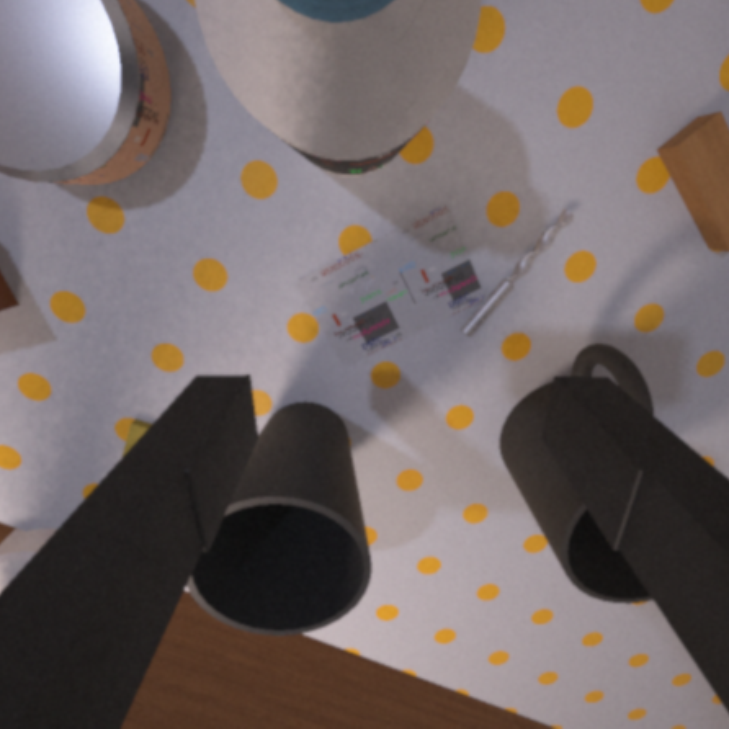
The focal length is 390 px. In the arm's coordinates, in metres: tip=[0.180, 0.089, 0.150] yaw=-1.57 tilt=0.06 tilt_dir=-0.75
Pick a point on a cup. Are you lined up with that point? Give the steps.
Cup: at (285, 545)
Spot straight below the gripper: (380, 308)
Error right in the image ≈ -0.049 m
Error up in the image ≈ -0.108 m
Image right, in the arm's axes = (cos(yaw), sin(yaw)) = (cos(-1.57), sin(-1.57)) = (0.001, -1.000)
Image up, in the arm's axes = (-sin(yaw), cos(yaw)) = (1.000, 0.001)
Move = error right · image right + error up · image up = -0.049 · (0.001, -1.000) + (-0.108) · (1.000, 0.001) = (-0.108, 0.049) m
Target = tip + move = (0.180, 0.089) + (-0.108, 0.049) = (0.072, 0.138) m
Length of the move = √((-0.108)² + 0.049²) = 0.119 m
Lined up (within 0.02 m)? 0.119 ≥ 0.02, so no
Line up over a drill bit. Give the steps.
Drill bit: at (517, 272)
Spot straight below the gripper: (380, 308)
Error right in the image ≈ 0.070 m
Error up in the image ≈ 0.020 m
Image right, in the arm's axes = (cos(yaw), sin(yaw)) = (cos(-1.57), sin(-1.57)) = (0.001, -1.000)
Image up, in the arm's axes = (-sin(yaw), cos(yaw)) = (1.000, 0.001)
Move = error right · image right + error up · image up = 0.070 · (0.001, -1.000) + 0.020 · (1.000, 0.001) = (0.020, -0.070) m
Target = tip + move = (0.180, 0.089) + (0.020, -0.070) = (0.200, 0.019) m
Length of the move = √(0.020² + (-0.070)²) = 0.073 m
Already lined up (within 0.02 m)? 0.073 ≥ 0.02, so no
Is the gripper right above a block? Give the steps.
Block: at (715, 182)
Spot straight below the gripper: (380, 308)
Error right in the image ≈ 0.156 m
Error up in the image ≈ 0.064 m
Image right, in the arm's axes = (cos(yaw), sin(yaw)) = (cos(-1.57), sin(-1.57)) = (0.001, -1.000)
Image up, in the arm's axes = (-sin(yaw), cos(yaw)) = (1.000, 0.001)
Move = error right · image right + error up · image up = 0.156 · (0.001, -1.000) + 0.064 · (1.000, 0.001) = (0.064, -0.156) m
Target = tip + move = (0.180, 0.089) + (0.064, -0.156) = (0.244, -0.067) m
Length of the move = √(0.064² + (-0.156)²) = 0.169 m
Lined up (within 0.02 m)? 0.169 ≥ 0.02, so no
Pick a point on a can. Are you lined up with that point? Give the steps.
Can: at (25, 58)
Spot straight below the gripper: (380, 308)
Error right in the image ≈ -0.126 m
Error up in the image ≈ 0.100 m
Image right, in the arm's axes = (cos(yaw), sin(yaw)) = (cos(-1.57), sin(-1.57)) = (0.001, -1.000)
Image up, in the arm's axes = (-sin(yaw), cos(yaw)) = (1.000, 0.001)
Move = error right · image right + error up · image up = -0.126 · (0.001, -1.000) + 0.100 · (1.000, 0.001) = (0.100, 0.126) m
Target = tip + move = (0.180, 0.089) + (0.100, 0.126) = (0.280, 0.215) m
Length of the move = √(0.100² + 0.126²) = 0.161 m
Lined up (within 0.02 m)? 0.161 ≥ 0.02, so no
